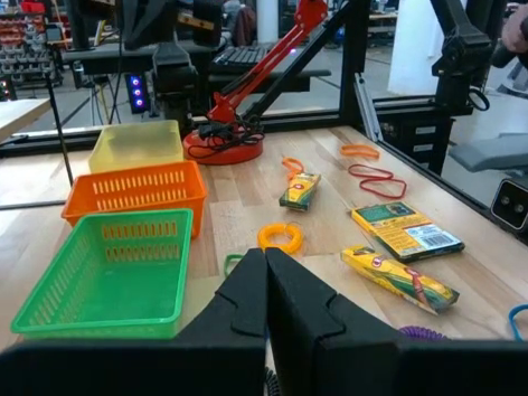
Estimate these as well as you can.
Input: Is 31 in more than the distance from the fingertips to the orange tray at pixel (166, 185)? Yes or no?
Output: yes
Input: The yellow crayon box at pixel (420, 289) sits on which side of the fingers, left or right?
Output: Right, as far as I can tell.
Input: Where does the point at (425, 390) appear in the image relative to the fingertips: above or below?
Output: The point at (425, 390) appears below the fingertips in the image.
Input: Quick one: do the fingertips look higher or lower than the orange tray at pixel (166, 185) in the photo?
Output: In the photo, the fingertips appear lower than the orange tray at pixel (166, 185).
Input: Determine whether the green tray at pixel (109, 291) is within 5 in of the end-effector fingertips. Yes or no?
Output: no
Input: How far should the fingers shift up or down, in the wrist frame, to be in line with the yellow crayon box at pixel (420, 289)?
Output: Moving 4.5 in down aligns it.
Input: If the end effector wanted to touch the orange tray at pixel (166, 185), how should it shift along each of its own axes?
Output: It's 3.9 in left, 3.6 in down and 14.2 in forward.
